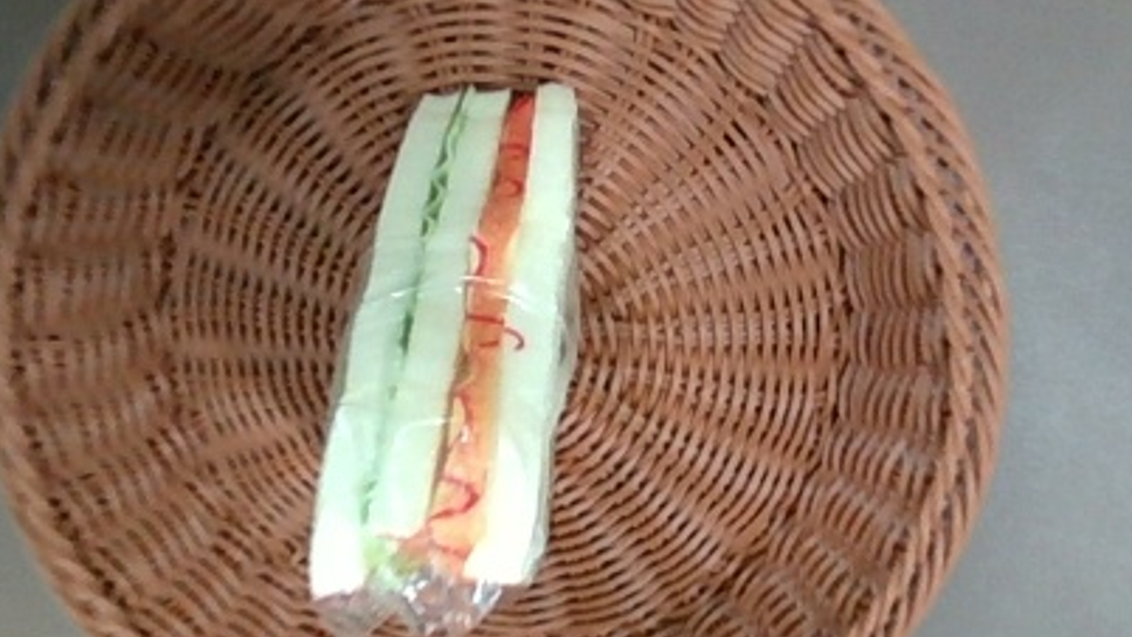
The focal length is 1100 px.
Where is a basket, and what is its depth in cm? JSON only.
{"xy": [837, 232], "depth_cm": 33.7}
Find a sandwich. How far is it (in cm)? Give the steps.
Pixel: (454, 376)
Endpoints: (345, 349), (568, 383)
Apparent size = √((568 − 345)² + (383 − 349)²) = 226 px
Physical size ≈ 5.5 cm
Distance = focal length × physical size / apparent size = 1100 × 5.5 / 226 = 26.8 cm
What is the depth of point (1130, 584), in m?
0.375
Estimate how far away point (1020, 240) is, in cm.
35.2
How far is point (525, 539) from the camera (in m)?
0.243
